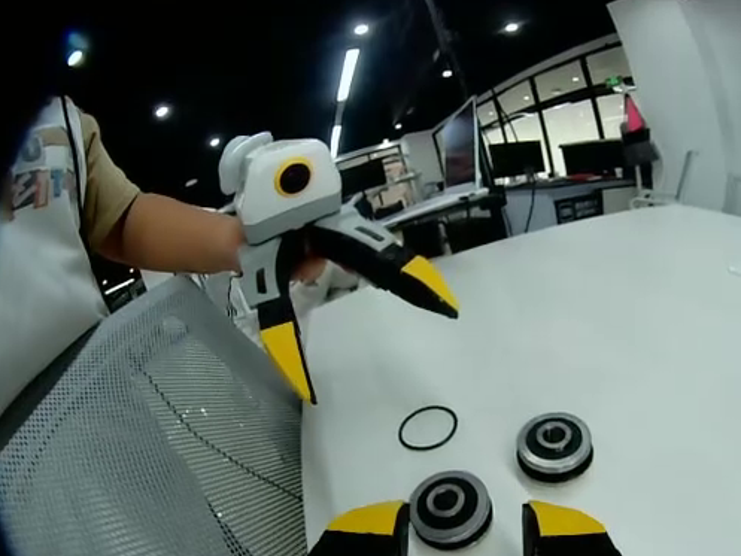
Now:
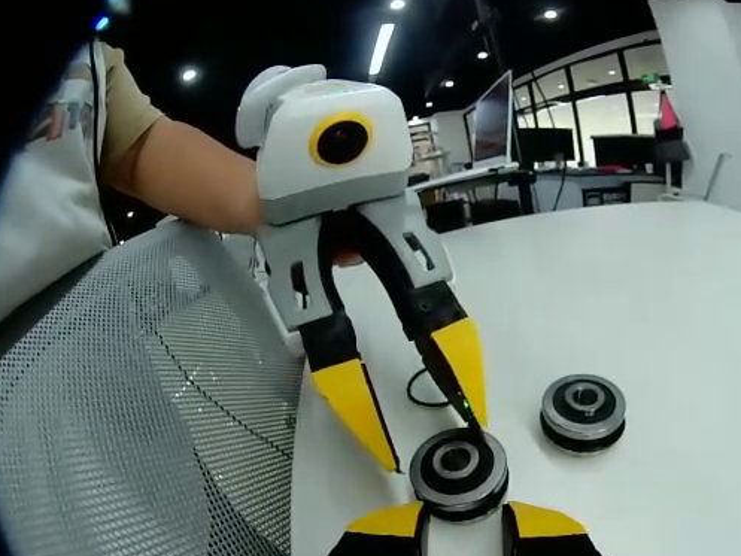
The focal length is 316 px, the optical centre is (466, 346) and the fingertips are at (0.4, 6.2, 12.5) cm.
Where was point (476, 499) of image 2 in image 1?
[466, 531]
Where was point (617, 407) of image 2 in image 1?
[584, 440]
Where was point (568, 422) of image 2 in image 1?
[541, 460]
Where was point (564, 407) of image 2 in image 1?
[536, 447]
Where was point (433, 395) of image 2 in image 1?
[421, 439]
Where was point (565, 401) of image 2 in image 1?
[537, 441]
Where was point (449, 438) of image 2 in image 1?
[438, 482]
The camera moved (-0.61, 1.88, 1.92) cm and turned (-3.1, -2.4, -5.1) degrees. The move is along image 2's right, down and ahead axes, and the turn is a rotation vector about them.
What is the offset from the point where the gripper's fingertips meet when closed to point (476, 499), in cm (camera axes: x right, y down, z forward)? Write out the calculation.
Match in image 1: (466, 531)
Lens distortion: too large to triangulate
Estimated depth ≈ 11.1 cm
Right of the camera ≈ 0.4 cm
Down from the camera ≈ 5.8 cm
From the fingertips = (right, down, depth) - fingertips = (0.4, 5.8, 11.1) - (0.4, 6.2, 12.5) = (0.0, -0.4, -1.4) cm
Would the fingertips close on that exact spot? yes
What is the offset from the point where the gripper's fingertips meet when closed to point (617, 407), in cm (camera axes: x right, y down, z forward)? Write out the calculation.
Match in image 1: (584, 440)
Lens distortion: too large to triangulate
Estimated depth ≈ 13.5 cm
Right of the camera ≈ 7.2 cm
Down from the camera ≈ 2.9 cm
From the fingertips = (right, down, depth) - fingertips = (7.2, 2.9, 13.5) - (0.4, 6.2, 12.5) = (6.8, -3.3, 1.0) cm
Would the fingertips close on that exact spot? no
